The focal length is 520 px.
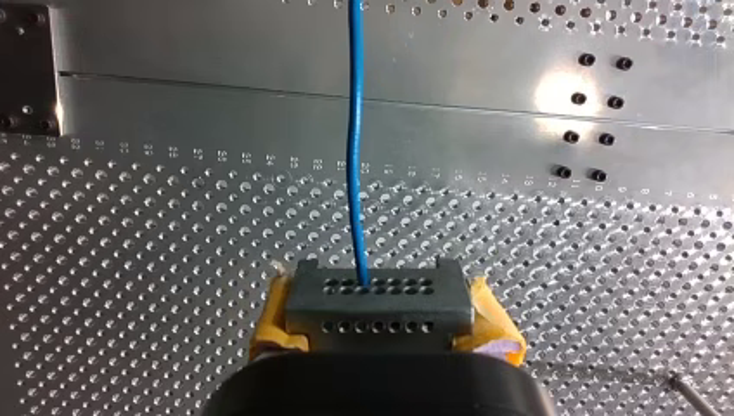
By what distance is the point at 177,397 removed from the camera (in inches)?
20.01

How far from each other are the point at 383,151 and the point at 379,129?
0.019 meters

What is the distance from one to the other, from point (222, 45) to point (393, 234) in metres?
0.208

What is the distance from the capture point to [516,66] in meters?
0.415

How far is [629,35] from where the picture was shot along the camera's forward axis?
1.340 feet

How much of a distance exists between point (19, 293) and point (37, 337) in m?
0.045

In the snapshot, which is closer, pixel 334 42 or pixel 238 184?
pixel 334 42

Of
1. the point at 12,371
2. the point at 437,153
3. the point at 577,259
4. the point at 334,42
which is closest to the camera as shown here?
the point at 334,42

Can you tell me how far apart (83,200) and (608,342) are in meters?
0.489

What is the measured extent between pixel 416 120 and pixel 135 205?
0.818 feet

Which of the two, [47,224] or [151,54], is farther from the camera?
[47,224]

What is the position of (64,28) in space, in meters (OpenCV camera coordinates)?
(-0.236, -0.150, 0.405)

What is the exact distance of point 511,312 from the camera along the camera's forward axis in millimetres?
482

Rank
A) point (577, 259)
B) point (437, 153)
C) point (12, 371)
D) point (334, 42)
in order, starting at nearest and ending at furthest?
1. point (334, 42)
2. point (437, 153)
3. point (577, 259)
4. point (12, 371)

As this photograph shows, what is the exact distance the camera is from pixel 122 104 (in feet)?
1.387

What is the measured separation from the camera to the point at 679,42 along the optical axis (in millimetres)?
410

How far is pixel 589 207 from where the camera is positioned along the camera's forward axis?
0.452 meters

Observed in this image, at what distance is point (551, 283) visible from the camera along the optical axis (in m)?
0.473

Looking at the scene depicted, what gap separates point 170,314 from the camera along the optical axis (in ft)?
1.576

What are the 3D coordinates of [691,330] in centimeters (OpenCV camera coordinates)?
(30.1, 10.0, 48.9)

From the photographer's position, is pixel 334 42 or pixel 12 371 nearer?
pixel 334 42

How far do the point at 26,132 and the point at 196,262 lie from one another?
6.68 inches

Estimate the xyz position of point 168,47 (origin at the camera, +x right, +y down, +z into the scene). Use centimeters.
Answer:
(-15.7, -13.7, 41.0)
